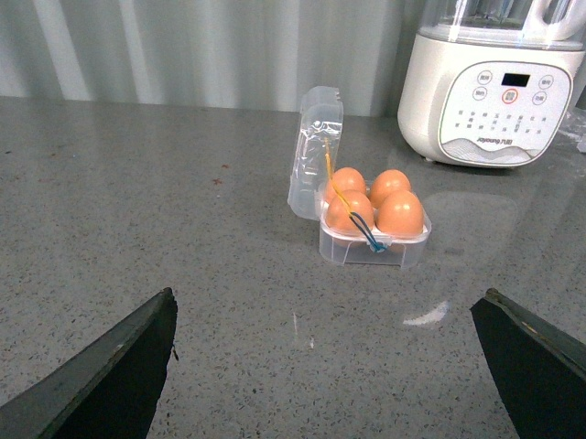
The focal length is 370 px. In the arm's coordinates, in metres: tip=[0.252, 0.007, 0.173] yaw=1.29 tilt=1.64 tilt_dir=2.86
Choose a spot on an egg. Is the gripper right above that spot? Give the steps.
Egg: at (391, 180)
Going straight down, the gripper lands: below the picture
Gap right in the picture ~ 0.088 m
Gap up in the picture ~ 0.254 m
Picture right, in the arm's axes = (cos(yaw), sin(yaw)) = (cos(1.29), sin(1.29)) = (0.277, 0.961)
Picture up, in the arm's axes = (-sin(yaw), cos(yaw)) = (-0.961, 0.277)
Move = gap right * picture right + gap up * picture up = 0.088 * (0.277, 0.961) + 0.254 * (-0.961, 0.277) = (-0.220, 0.155) m
New position = tip + move = (0.252, 0.007) + (-0.220, 0.155) = (0.032, 0.162) m
Length of the move = sqrt((-0.220)**2 + 0.155**2) = 0.269 m
Lined up (within 0.02 m)? 0.269 >= 0.02, so no
